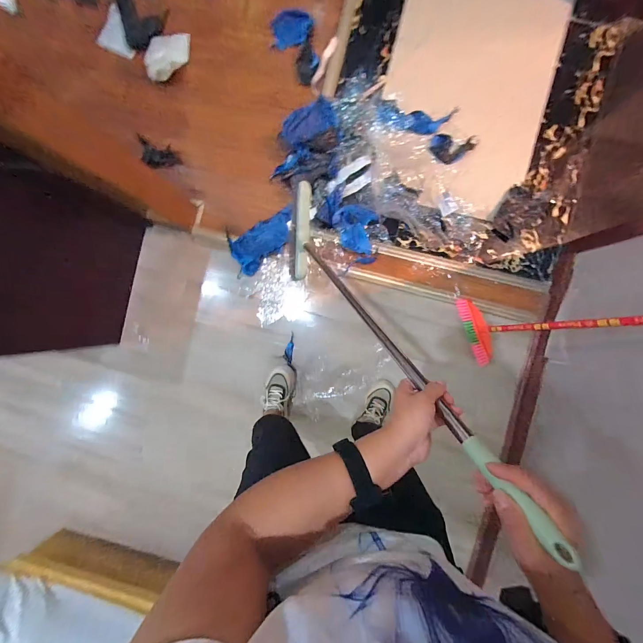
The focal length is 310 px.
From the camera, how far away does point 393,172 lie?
113.1 cm

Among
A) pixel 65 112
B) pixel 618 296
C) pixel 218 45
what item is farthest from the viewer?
pixel 218 45

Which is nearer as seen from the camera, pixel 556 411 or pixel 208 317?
pixel 556 411

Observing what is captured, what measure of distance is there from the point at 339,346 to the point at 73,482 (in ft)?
4.71

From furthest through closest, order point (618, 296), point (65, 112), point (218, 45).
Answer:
1. point (218, 45)
2. point (65, 112)
3. point (618, 296)

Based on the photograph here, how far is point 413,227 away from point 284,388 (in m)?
0.74

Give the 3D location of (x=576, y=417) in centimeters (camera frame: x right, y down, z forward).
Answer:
(74.6, 28.1, 90.9)

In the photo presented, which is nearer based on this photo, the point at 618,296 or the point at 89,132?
the point at 618,296

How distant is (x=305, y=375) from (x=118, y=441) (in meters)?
0.78

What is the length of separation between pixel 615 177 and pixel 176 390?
197.6 centimetres

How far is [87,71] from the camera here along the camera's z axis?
1.18 m

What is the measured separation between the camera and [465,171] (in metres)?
1.14

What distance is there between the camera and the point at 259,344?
1.20 metres

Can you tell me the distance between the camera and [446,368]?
117.9cm

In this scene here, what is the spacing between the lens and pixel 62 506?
1435 millimetres

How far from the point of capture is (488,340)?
1072 millimetres

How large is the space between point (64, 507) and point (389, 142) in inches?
82.71

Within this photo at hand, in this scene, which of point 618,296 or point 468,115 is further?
point 468,115

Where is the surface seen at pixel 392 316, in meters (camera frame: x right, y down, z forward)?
(0.279, -0.020, 1.213)

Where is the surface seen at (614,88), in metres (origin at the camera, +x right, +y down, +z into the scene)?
(1.134, -0.901, 1.203)

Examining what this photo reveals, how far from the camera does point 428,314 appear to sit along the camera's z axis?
1181 mm

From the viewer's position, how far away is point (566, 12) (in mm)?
1066

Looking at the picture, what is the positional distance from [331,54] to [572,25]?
0.88 metres
